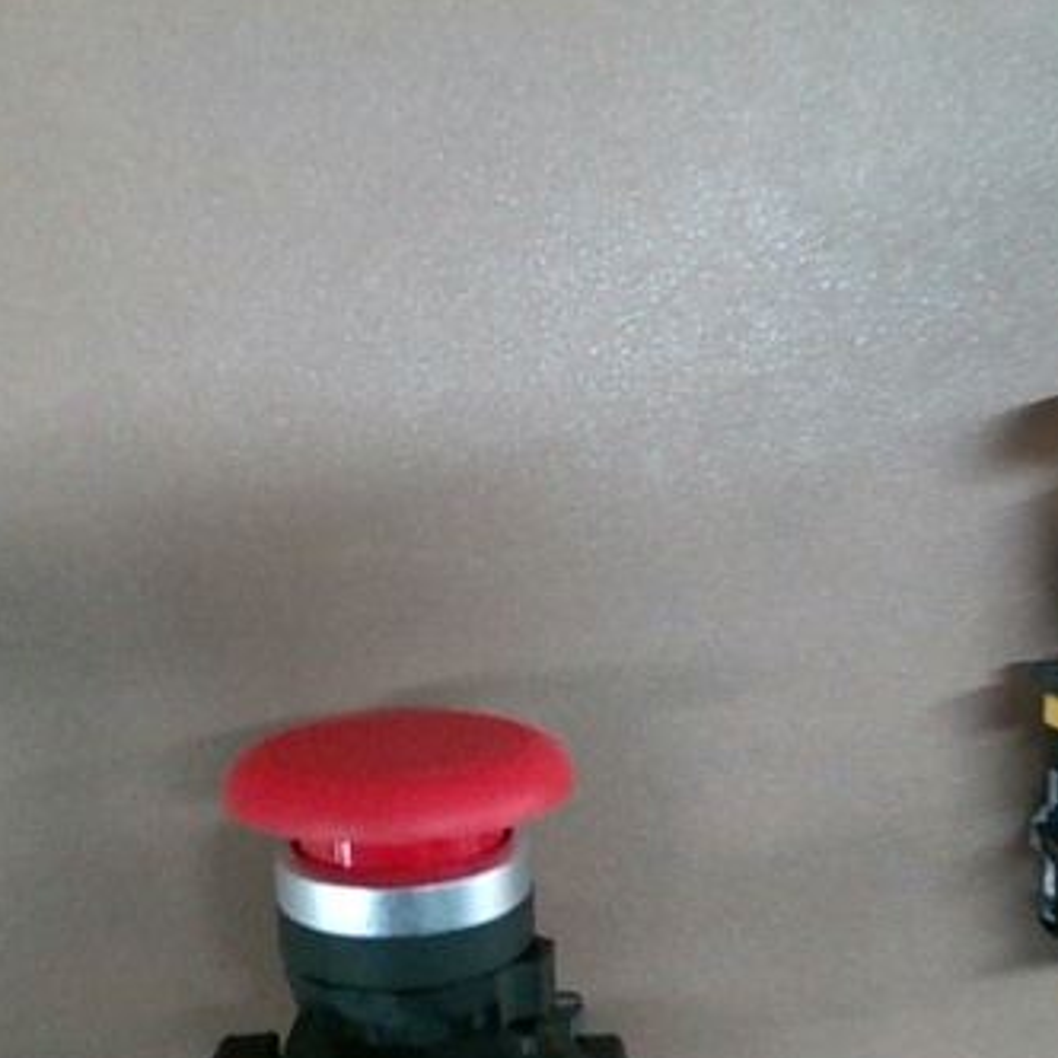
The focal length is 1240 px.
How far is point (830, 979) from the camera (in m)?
0.17
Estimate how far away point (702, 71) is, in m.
0.15
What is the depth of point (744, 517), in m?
0.16
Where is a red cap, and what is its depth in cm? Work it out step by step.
Pixel: (399, 798)
Edges: (227, 806), (568, 788)
Size in the image = sqrt((568 - 227)^2 + (806 - 788)^2) = 341 px
True size: about 3.7 cm
Distance from the camera = focal length * true size / size in the image = 1240 * 3.7 / 341 = 13.5 cm
